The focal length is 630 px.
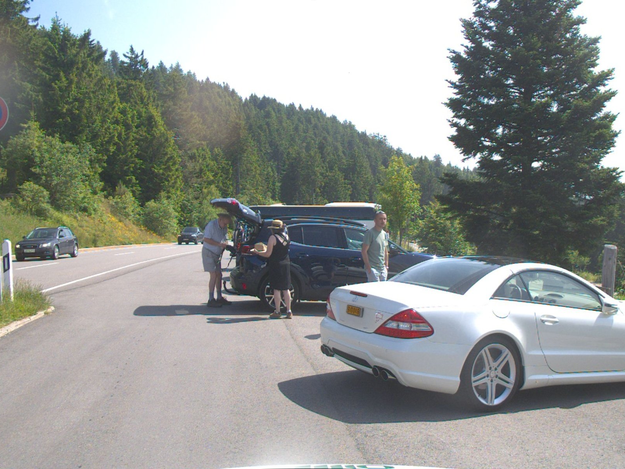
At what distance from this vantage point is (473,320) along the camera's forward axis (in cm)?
553

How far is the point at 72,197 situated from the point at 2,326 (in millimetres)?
47225

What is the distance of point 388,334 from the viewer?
216 inches

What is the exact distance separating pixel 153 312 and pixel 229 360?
4183mm

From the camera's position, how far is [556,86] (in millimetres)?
20328

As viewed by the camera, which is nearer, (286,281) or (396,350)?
(396,350)

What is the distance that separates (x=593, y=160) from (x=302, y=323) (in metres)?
12.1

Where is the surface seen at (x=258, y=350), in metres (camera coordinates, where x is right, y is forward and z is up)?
(-0.67, 7.79, -1.37)

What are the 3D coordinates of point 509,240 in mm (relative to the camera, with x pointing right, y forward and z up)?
(6026, 19262, -169)

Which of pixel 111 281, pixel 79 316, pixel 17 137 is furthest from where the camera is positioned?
pixel 17 137

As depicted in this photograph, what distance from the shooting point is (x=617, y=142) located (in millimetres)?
20835

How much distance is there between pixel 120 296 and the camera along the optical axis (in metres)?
13.2

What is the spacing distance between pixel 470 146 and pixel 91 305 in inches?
505

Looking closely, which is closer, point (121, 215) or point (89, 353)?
point (89, 353)

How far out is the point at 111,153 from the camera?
70073 millimetres

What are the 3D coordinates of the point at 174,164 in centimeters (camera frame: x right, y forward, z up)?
(-1753, 7979, 842)

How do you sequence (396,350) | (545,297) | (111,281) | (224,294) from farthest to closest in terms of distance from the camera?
(111,281), (224,294), (545,297), (396,350)

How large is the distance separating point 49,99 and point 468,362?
198 feet

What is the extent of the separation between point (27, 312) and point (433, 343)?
6.92m

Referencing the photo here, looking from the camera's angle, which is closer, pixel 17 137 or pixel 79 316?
pixel 79 316

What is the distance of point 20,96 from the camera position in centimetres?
5992

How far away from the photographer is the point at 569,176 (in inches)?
725

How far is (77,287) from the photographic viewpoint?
48.8 ft
